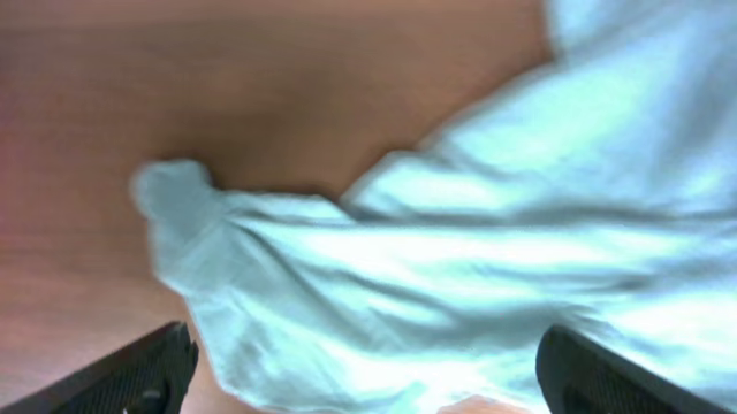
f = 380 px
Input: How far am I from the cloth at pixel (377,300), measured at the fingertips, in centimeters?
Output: 21.6 centimeters, roughly.
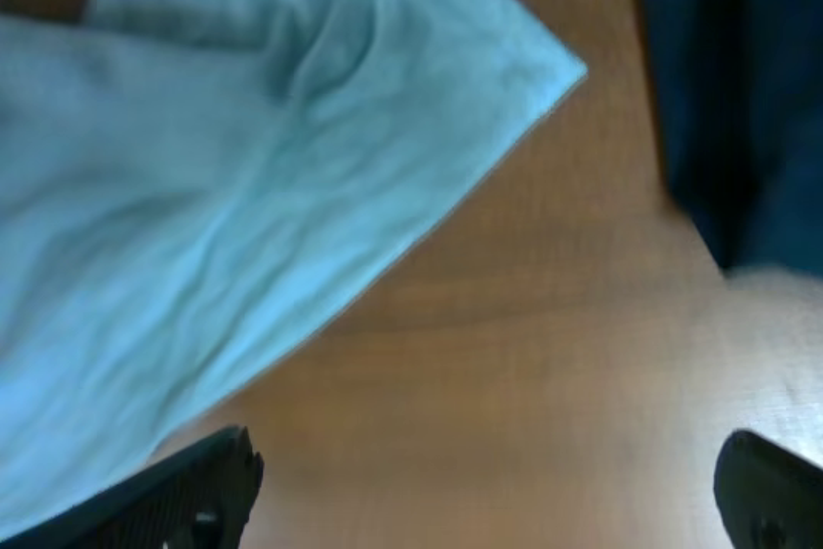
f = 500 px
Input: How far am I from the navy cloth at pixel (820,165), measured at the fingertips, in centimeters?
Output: 12.5 centimeters, roughly.
